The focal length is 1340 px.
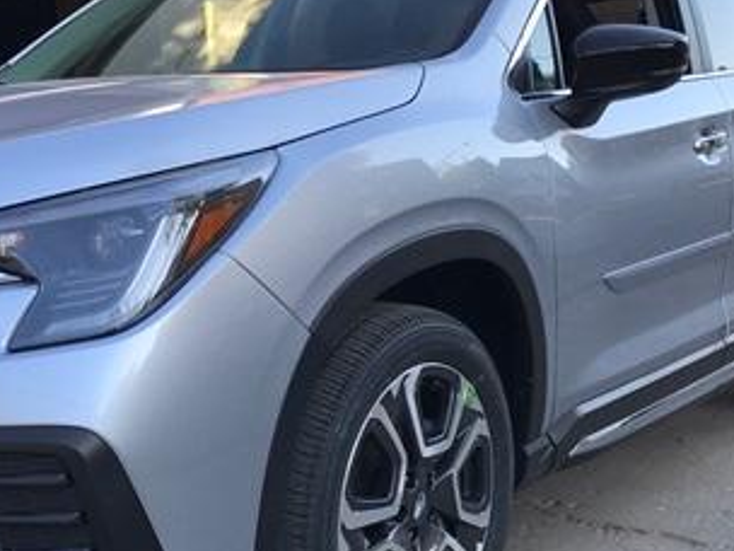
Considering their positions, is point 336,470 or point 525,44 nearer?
point 336,470

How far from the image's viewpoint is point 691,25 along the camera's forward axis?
440cm

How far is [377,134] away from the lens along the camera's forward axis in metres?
2.88

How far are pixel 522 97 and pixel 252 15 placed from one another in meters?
0.88

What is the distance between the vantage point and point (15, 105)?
9.54 feet

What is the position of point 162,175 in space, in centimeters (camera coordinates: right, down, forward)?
(-37, -18, 246)

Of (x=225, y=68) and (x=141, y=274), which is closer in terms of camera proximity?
(x=141, y=274)

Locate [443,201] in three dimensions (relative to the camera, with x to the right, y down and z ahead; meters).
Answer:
(0.17, -0.16, 3.02)

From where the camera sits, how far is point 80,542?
229 cm

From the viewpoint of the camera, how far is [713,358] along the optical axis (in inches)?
170

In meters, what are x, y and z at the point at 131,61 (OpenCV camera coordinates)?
(-0.68, -0.62, 3.88)

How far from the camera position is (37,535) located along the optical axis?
7.49 ft

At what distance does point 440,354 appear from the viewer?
3.02 m

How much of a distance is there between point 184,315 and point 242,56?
1.39m

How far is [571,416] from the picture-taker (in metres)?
3.57

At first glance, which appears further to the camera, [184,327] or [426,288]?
[426,288]

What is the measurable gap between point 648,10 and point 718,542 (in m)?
1.64

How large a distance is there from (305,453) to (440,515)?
0.58 m

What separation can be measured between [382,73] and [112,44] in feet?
4.40

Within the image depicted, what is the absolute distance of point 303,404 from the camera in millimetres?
2643

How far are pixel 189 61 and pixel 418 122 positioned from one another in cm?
95
